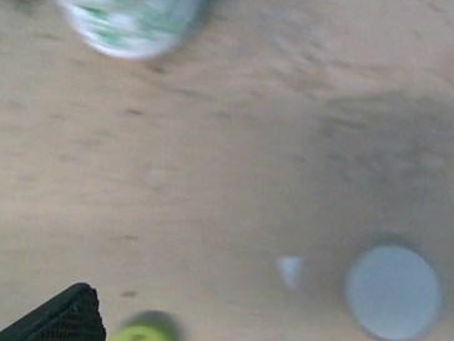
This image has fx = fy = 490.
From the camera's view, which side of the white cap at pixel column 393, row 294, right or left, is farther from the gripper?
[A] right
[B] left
A
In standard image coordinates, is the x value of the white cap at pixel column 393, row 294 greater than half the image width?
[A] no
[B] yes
B
